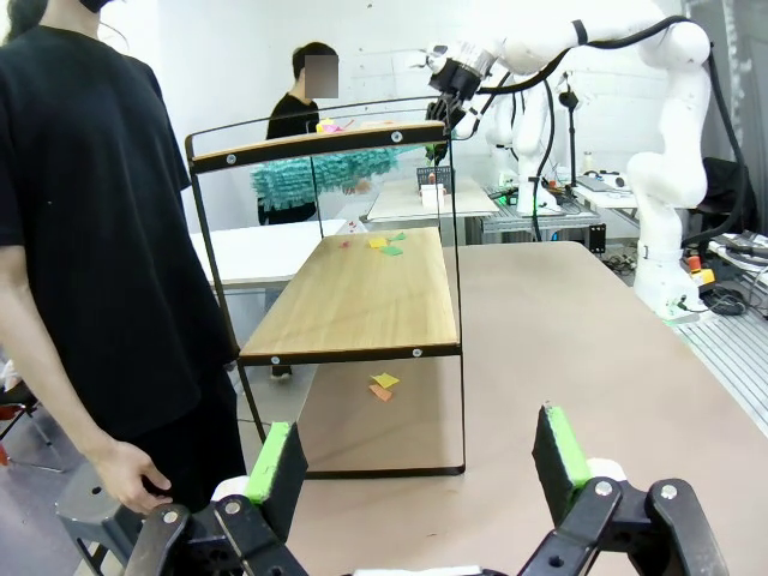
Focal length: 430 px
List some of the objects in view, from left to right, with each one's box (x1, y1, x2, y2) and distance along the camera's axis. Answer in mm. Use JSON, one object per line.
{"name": "white table", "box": [191, 220, 348, 289], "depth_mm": 1263}
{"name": "white table", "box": [367, 179, 499, 222], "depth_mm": 2200}
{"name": "white table", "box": [574, 185, 640, 227], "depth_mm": 1863}

